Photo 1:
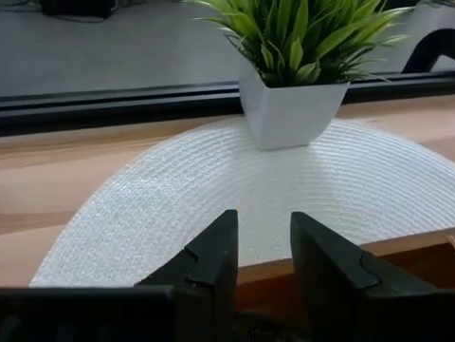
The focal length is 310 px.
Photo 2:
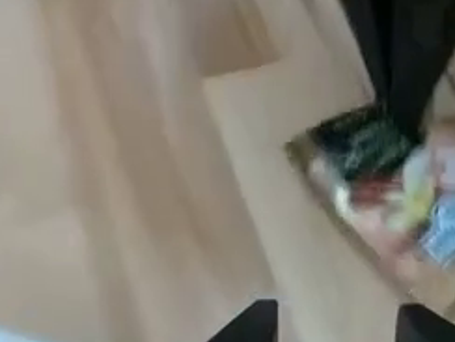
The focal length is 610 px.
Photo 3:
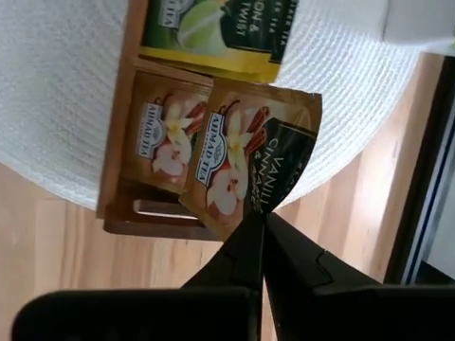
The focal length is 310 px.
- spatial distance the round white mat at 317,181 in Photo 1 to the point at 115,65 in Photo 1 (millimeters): 2029
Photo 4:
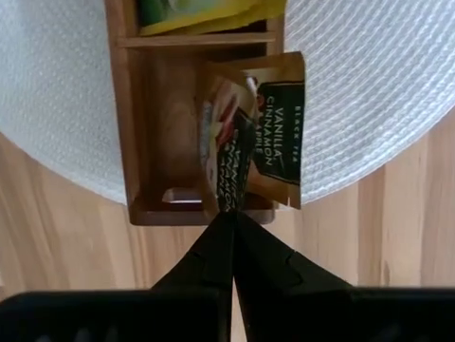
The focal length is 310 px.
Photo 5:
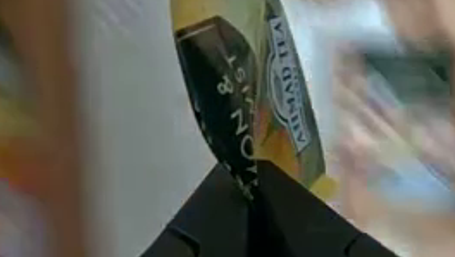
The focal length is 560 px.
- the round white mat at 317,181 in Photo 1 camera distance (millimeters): 245
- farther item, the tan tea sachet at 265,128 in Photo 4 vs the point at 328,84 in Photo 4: point at 328,84 in Photo 4
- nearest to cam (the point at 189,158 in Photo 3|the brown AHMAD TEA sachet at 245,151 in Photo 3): brown AHMAD TEA sachet at 245,151 in Photo 3
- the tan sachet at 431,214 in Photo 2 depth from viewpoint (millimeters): 200
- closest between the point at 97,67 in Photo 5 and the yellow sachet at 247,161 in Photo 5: yellow sachet at 247,161 in Photo 5
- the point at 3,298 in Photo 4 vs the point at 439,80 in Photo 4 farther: point at 3,298 in Photo 4
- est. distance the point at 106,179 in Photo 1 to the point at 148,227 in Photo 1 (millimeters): 56
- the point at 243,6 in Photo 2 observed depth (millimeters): 250
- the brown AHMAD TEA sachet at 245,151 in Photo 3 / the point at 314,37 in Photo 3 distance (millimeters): 153
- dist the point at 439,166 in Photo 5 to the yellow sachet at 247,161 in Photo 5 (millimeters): 149
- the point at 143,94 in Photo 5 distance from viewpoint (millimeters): 240
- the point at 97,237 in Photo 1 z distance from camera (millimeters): 201
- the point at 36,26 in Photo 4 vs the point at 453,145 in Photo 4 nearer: point at 36,26 in Photo 4
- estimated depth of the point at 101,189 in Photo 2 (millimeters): 209
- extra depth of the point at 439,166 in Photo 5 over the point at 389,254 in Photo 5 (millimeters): 147
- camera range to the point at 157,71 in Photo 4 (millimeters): 172
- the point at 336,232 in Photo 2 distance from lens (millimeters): 197
